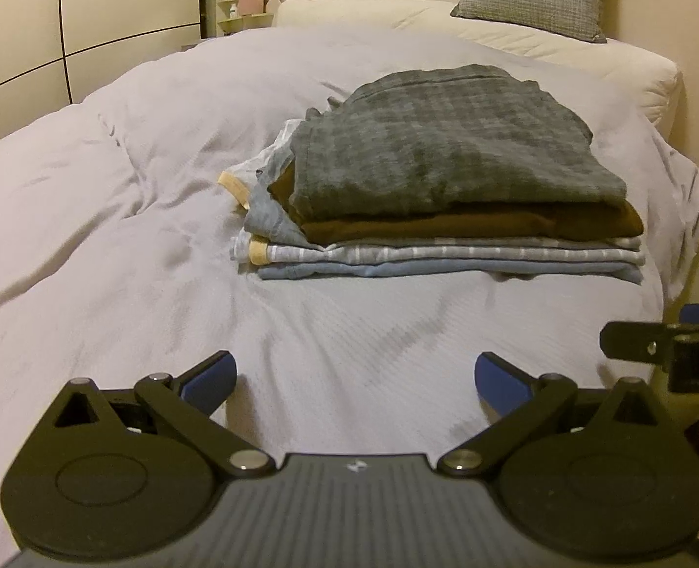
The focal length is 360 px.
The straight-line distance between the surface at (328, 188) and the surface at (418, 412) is 13.2 centimetres.
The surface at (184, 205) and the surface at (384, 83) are 22.1 centimetres apart.
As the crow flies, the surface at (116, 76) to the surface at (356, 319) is 204.0 centimetres.
